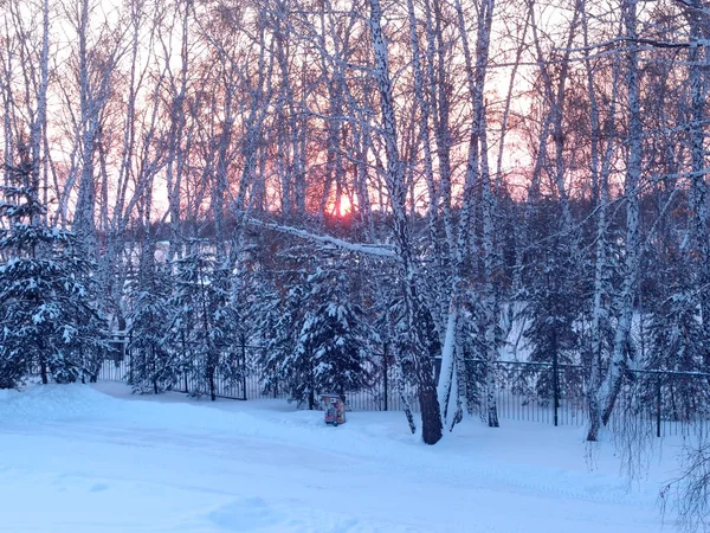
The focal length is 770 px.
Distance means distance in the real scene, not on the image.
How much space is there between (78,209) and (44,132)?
3.05 meters

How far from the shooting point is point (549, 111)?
48.6 feet

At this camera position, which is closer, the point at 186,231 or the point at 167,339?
the point at 167,339

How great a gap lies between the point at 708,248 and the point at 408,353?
9.00 metres

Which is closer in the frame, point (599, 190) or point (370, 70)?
point (370, 70)

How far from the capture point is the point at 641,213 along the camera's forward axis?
1553 cm

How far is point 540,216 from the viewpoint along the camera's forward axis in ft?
69.3

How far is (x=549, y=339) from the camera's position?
2022 centimetres

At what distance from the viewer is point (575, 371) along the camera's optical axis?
52.5 ft

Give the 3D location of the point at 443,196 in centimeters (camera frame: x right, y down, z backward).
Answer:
(161, -129, -1406)

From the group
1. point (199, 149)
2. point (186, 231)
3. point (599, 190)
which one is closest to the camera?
point (599, 190)

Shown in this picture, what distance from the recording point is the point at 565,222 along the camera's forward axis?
1630cm

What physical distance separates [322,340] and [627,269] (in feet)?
23.3

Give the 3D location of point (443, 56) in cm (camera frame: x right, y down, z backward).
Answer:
(173, -412, -1508)

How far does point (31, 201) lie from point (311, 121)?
770 cm

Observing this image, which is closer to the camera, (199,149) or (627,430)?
(627,430)

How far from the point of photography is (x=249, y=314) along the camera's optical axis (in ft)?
71.7

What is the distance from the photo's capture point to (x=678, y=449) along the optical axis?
12.3 meters

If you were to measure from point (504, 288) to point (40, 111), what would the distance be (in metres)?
14.6

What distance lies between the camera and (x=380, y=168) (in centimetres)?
1338

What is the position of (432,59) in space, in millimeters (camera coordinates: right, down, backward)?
(1470, -3915, -14578)

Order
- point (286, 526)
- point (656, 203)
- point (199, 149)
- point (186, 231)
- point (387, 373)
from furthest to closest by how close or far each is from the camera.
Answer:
point (186, 231)
point (199, 149)
point (387, 373)
point (656, 203)
point (286, 526)

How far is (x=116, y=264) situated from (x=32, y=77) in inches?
427
